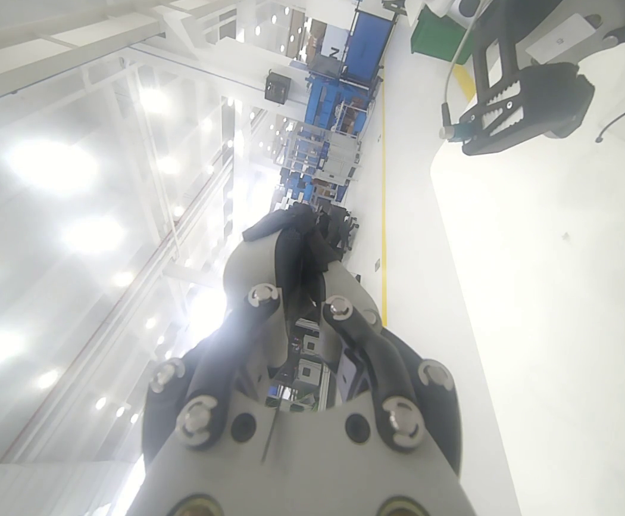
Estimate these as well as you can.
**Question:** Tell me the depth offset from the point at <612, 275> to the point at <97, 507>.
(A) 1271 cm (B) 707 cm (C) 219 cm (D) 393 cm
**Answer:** A

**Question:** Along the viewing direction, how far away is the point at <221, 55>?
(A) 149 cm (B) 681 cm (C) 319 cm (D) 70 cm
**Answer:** B

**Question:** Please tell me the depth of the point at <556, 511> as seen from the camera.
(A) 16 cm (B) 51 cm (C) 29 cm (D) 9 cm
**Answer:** C

